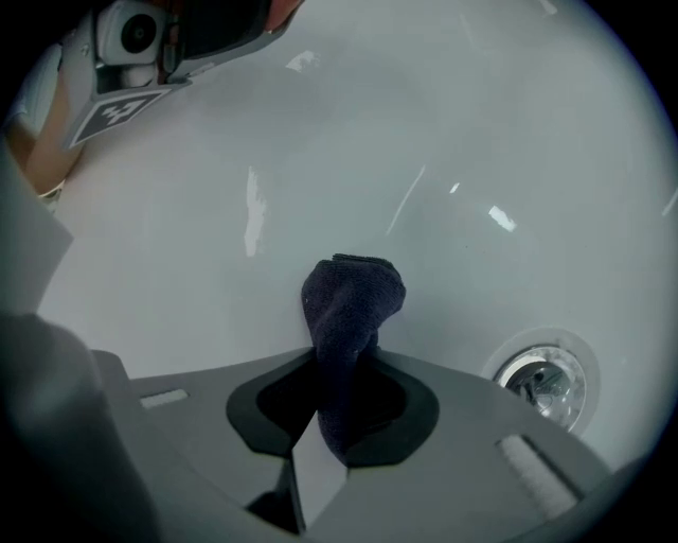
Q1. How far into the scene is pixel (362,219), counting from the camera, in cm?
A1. 11.1 centimetres.

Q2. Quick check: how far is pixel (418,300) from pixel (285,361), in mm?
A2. 91 millimetres.

